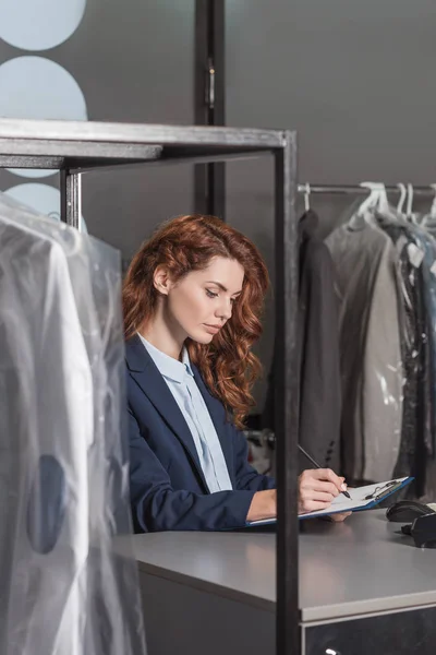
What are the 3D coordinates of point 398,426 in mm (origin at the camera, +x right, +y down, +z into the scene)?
(567, 310, 3678)

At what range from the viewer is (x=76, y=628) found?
1.39 meters

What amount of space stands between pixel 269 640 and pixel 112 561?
413 mm

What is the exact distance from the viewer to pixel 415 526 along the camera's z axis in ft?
6.96

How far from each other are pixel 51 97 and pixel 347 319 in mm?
1206

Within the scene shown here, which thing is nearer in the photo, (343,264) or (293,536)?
(293,536)

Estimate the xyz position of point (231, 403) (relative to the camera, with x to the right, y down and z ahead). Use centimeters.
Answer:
(3, 17, 269)

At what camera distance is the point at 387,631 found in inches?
68.6

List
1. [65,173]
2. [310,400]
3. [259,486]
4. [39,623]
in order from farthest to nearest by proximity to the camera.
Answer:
[310,400], [259,486], [65,173], [39,623]

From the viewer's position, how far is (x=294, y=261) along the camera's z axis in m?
1.50

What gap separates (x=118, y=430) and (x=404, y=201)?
2.97 meters

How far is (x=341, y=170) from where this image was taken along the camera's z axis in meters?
4.30

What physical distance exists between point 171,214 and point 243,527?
200cm

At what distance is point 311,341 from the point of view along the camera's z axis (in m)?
3.65

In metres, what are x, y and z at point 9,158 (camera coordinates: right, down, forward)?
(-0.33, -0.27, 1.87)

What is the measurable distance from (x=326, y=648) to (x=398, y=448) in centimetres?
204

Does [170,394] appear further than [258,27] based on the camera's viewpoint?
No

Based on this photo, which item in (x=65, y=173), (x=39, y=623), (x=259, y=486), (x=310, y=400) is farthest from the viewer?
(x=310, y=400)

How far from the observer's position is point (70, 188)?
2.14 m

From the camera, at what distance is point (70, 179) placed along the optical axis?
2141 mm

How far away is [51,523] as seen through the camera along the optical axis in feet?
4.54

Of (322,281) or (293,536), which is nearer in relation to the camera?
(293,536)

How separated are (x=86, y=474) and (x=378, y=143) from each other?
3165mm
